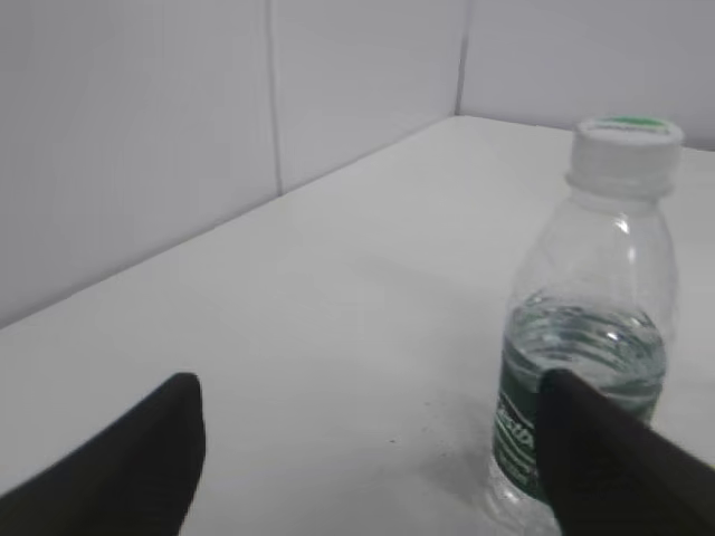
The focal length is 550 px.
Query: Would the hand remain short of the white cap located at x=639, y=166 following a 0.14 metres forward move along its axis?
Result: No.
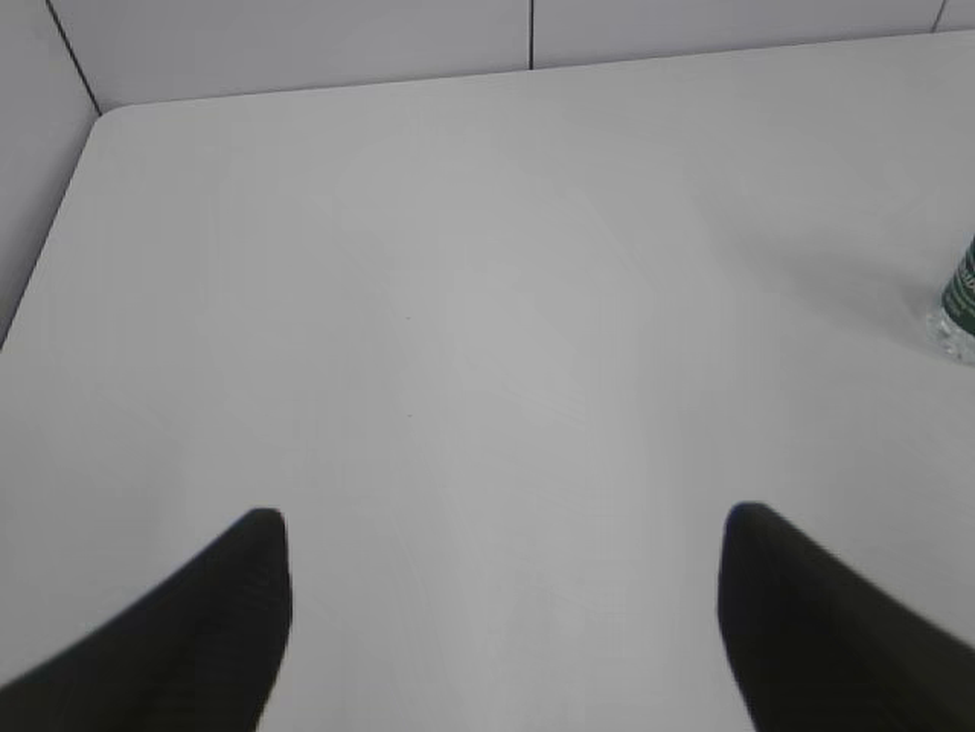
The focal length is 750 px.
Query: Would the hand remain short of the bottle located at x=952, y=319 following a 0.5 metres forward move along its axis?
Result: No.
